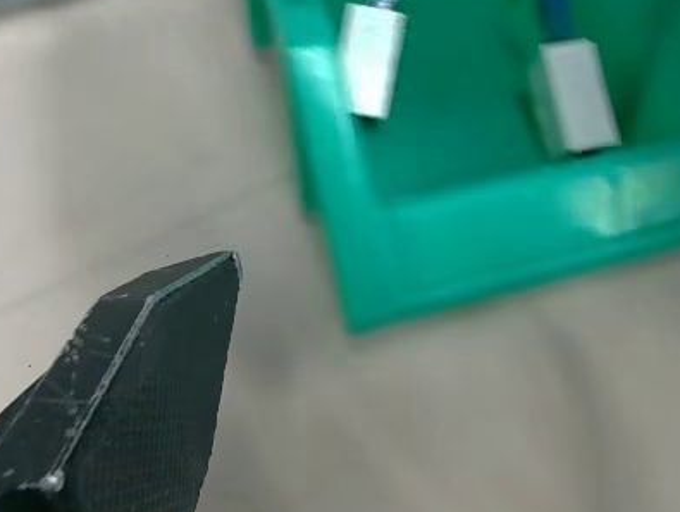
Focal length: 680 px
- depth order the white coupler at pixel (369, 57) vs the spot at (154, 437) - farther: The white coupler at pixel (369, 57)
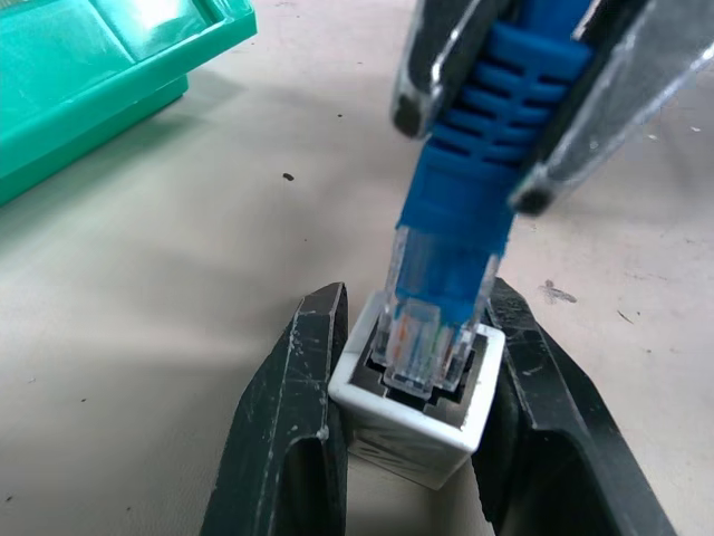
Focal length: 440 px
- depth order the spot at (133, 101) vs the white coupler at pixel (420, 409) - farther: The spot at (133, 101)
